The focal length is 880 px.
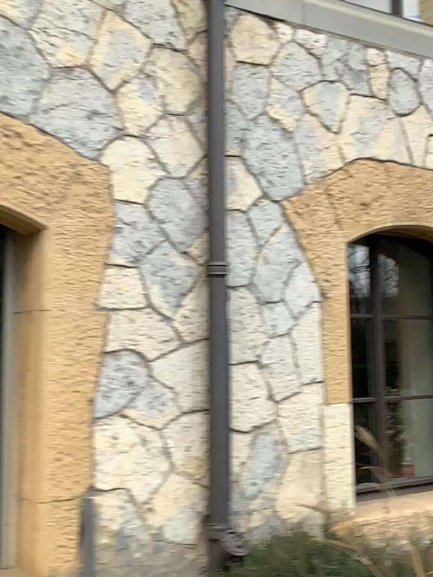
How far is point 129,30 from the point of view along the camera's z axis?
179 inches

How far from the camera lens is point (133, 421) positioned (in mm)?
4451

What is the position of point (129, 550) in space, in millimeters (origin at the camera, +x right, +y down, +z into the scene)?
(-423, 1267, 4401)

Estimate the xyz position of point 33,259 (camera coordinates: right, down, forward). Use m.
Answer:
(-0.88, -0.14, 4.26)

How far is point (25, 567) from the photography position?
13.9ft

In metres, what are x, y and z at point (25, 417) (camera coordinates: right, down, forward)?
(-0.91, 0.61, 4.28)

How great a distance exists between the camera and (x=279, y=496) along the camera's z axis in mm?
5018

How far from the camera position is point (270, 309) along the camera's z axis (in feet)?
16.5

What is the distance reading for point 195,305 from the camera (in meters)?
4.68

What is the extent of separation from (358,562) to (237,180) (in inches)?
81.5

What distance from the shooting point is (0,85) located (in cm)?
411

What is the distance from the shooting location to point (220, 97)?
4.78 m

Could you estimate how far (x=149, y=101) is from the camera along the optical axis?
460 centimetres
